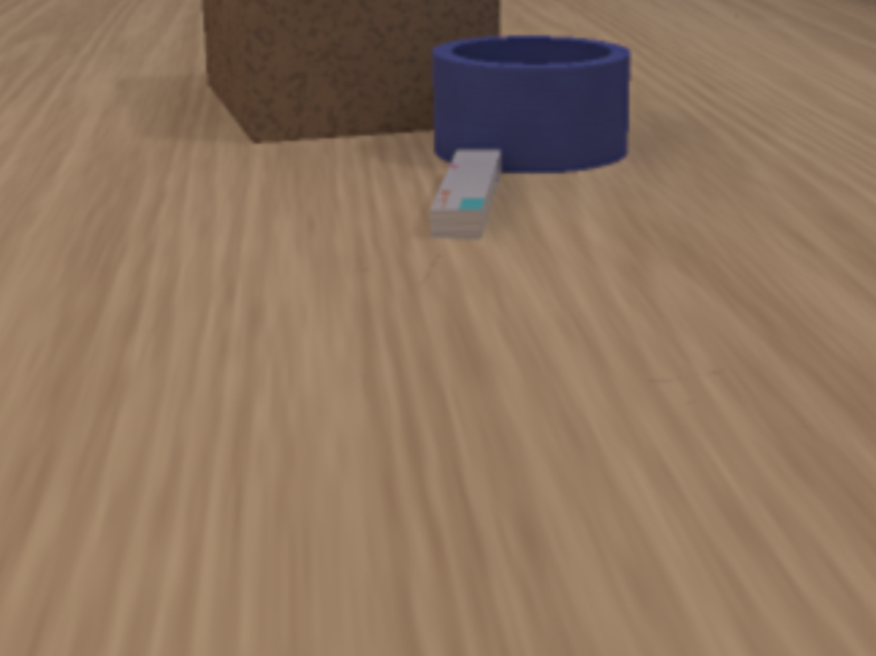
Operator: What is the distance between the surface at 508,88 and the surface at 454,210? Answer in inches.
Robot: 4.2
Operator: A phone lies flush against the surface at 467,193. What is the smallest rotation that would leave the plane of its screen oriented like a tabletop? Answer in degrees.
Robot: 1
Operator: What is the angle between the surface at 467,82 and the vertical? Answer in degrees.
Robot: 0
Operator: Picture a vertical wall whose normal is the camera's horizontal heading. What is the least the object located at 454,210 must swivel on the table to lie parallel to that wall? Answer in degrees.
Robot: 83
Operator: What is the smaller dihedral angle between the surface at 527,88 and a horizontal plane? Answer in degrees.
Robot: 90
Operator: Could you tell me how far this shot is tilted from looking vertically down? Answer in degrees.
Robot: 69
